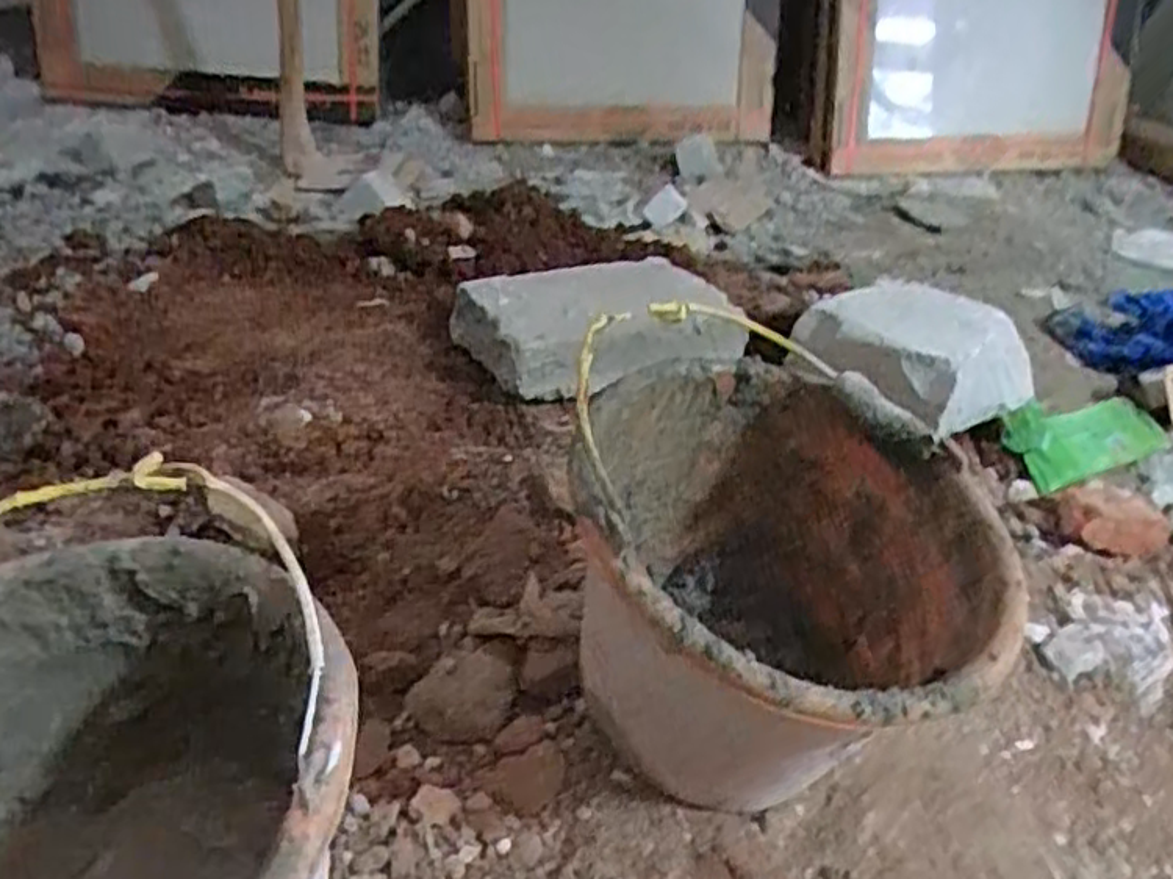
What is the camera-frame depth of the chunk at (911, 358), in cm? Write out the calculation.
Opposite edges: (845, 291), (1018, 408)
True span parallel to the image plane ≈ 24.3 cm
Apparent span = √((1018 - 845)² + (408 - 291)²) = 209 px
Focal length ≈ 950 px
Depth = focal length · true span / apparent span = 950 · 24.3 / 209 = 110.5 cm
